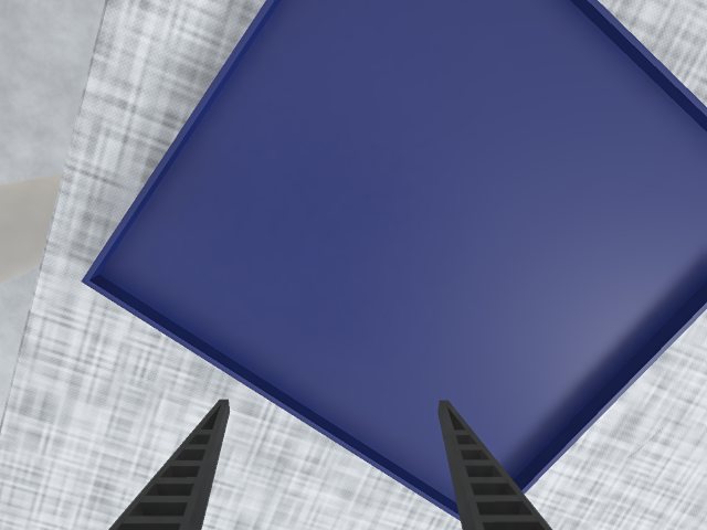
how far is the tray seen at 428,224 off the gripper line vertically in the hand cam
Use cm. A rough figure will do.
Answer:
Move 3 cm up.
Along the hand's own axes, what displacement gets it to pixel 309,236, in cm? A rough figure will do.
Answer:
It's 1 cm left, 2 cm up and 8 cm forward.
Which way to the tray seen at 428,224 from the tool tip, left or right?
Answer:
Looks like right.
